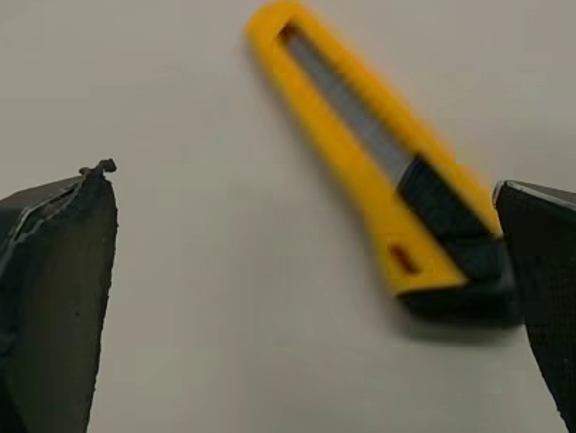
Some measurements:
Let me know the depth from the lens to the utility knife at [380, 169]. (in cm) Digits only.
16.3
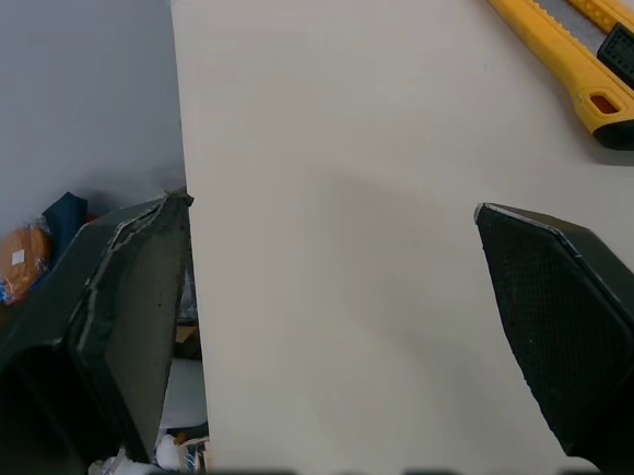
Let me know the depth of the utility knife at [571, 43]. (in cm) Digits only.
16.9
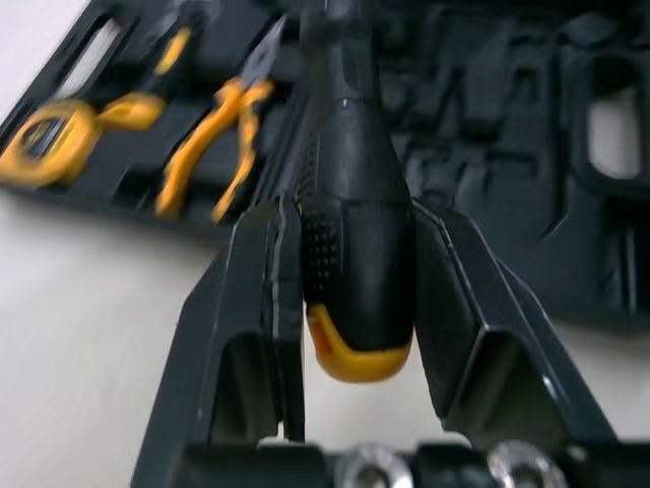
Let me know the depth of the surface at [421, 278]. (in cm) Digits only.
7.6
